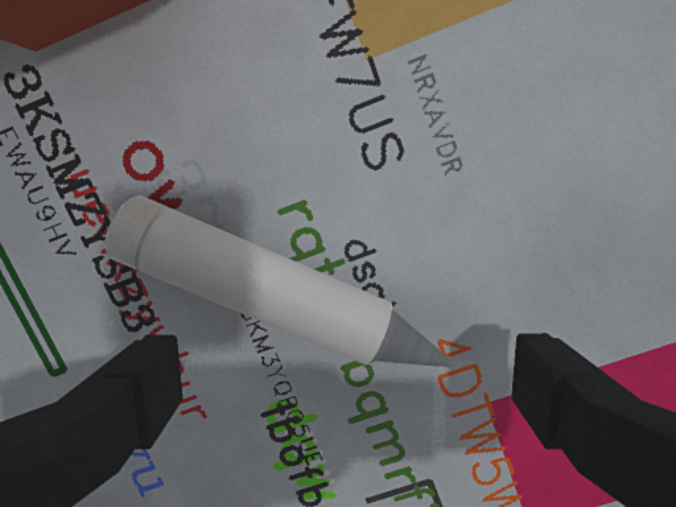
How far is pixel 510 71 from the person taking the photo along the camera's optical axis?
0.11m

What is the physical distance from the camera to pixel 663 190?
11.4cm

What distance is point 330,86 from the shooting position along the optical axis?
0.11m

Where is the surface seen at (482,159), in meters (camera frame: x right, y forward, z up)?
(0.036, 0.113, 0.024)

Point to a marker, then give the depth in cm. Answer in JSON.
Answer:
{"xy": [264, 285], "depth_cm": 10.4}

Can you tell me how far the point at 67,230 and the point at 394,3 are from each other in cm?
10.1

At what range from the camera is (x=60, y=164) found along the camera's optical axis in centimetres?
11.6

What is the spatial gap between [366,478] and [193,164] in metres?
0.10

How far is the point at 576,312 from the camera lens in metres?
0.12

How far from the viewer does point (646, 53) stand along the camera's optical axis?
0.11m

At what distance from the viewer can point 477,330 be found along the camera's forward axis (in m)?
0.12

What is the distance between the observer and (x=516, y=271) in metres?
0.12

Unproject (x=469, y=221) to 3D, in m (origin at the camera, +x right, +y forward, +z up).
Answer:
(0.034, 0.117, 0.008)

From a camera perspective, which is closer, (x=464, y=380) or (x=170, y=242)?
(x=170, y=242)

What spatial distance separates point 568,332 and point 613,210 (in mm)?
34

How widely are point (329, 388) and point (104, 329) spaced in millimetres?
64
